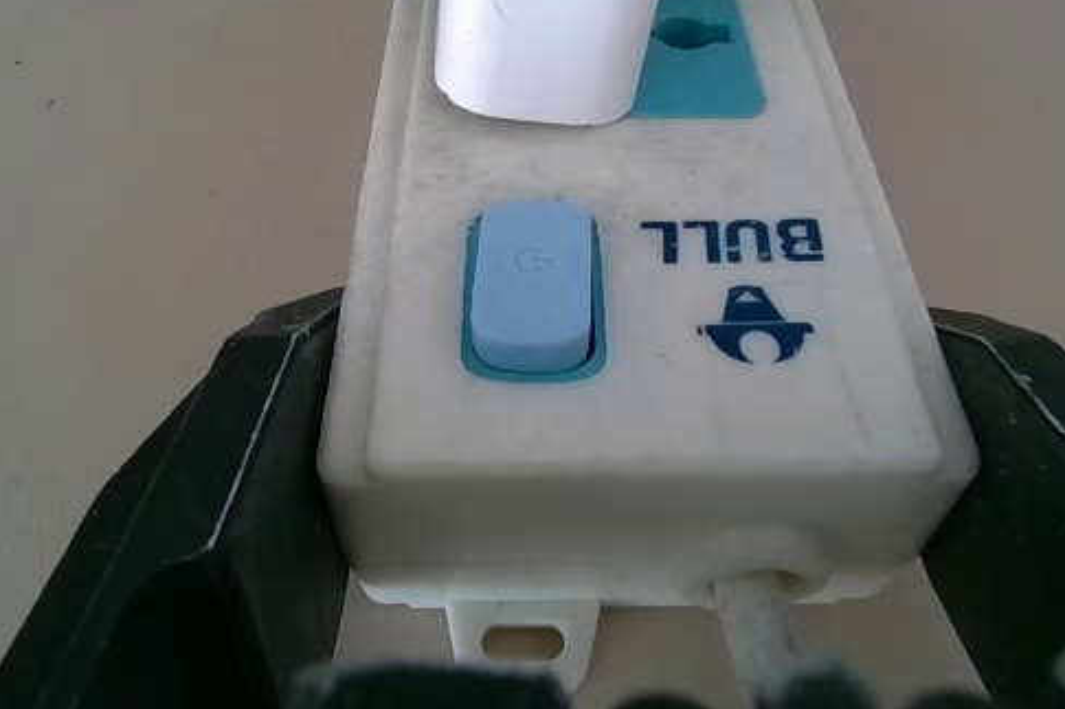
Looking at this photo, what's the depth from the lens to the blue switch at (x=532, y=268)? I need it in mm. The depth is 79 millimeters.
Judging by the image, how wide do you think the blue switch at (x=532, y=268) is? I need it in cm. Around 1.1 centimeters, I'd say.
